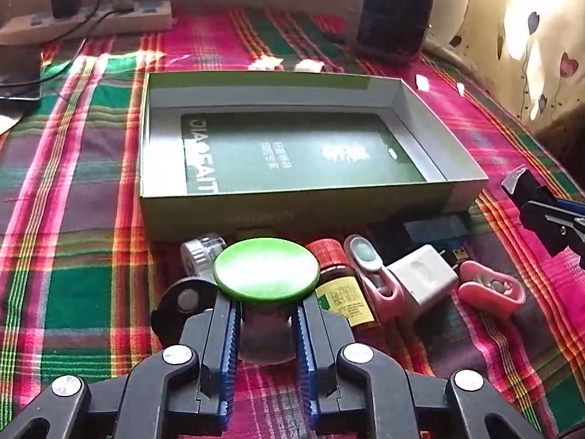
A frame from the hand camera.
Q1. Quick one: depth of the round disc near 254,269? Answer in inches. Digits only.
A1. 4.3

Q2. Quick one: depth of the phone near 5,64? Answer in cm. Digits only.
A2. 30.7

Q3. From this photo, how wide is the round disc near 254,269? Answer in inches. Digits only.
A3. 1.3

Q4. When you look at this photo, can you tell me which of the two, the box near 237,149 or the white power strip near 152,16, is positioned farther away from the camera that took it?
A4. white power strip

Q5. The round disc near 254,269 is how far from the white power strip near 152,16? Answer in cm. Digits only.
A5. 43.9

